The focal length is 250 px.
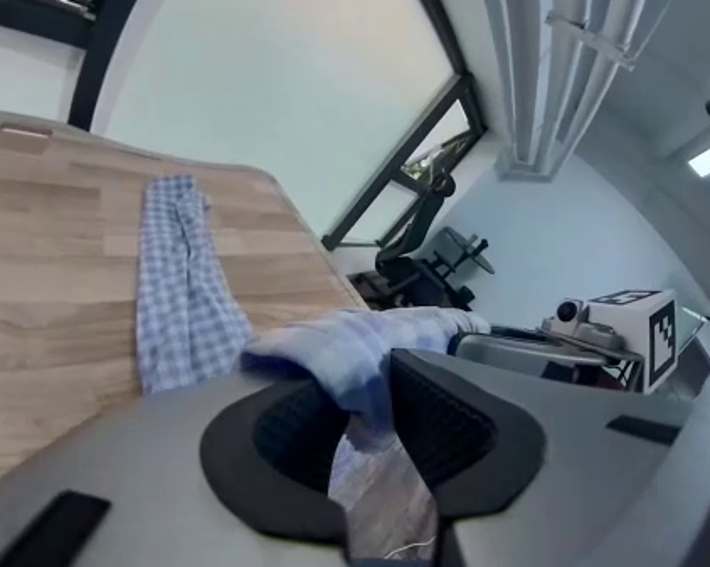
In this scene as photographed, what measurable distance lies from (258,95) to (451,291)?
2962 millimetres

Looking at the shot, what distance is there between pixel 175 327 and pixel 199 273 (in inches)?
4.43

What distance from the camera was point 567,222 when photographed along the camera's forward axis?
2.44m

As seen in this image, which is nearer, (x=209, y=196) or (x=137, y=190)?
(x=137, y=190)

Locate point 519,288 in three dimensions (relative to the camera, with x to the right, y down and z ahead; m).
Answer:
(2.024, 0.135, 2.843)

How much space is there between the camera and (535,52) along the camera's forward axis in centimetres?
83.5

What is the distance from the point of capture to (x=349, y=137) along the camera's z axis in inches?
51.13

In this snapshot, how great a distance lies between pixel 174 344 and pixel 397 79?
1531mm

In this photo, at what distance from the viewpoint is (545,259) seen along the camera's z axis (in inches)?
103.93

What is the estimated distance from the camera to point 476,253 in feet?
8.72

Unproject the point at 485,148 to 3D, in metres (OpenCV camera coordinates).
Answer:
(1.294, -1.281, 2.066)

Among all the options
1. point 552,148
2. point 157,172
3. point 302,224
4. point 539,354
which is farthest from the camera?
point 552,148

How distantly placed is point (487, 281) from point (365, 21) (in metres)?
3.05

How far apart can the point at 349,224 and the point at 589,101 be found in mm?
1836

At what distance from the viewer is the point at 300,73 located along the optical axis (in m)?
0.82

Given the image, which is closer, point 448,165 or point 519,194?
point 448,165

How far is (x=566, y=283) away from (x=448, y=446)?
11.558ft

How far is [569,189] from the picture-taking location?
2.36 meters

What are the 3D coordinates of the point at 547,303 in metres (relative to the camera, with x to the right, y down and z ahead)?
(2.338, 0.346, 2.692)

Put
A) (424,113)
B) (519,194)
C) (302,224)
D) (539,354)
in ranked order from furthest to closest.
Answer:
(519,194) > (424,113) > (302,224) > (539,354)

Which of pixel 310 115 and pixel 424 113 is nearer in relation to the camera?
pixel 310 115

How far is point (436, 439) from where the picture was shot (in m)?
0.09

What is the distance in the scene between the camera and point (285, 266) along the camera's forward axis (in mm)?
550
